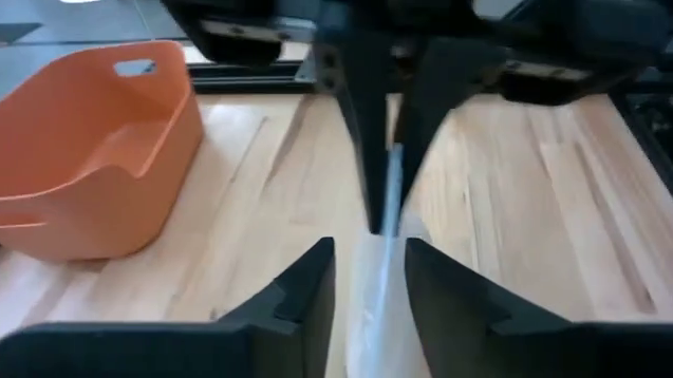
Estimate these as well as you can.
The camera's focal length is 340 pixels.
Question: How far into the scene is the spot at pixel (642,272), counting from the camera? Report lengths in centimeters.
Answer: Approx. 29.0 cm

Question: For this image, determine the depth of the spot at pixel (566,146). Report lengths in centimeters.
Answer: Approx. 40.4 cm

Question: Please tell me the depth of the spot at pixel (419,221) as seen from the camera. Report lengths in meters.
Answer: Approx. 0.351 m

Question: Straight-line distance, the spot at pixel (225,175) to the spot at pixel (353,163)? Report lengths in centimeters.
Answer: Approx. 16.3 cm

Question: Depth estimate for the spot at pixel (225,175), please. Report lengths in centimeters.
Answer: Approx. 43.5 cm

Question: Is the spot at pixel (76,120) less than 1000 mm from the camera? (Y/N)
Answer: Y

